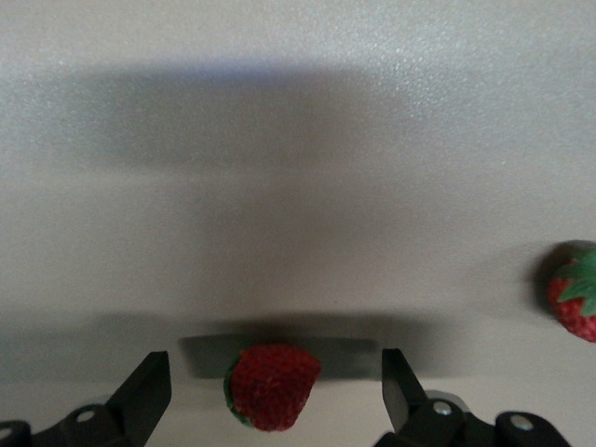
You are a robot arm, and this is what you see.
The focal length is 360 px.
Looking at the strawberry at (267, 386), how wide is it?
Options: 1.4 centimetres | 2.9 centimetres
2.9 centimetres
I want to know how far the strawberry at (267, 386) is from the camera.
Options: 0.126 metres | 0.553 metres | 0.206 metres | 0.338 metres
0.126 metres
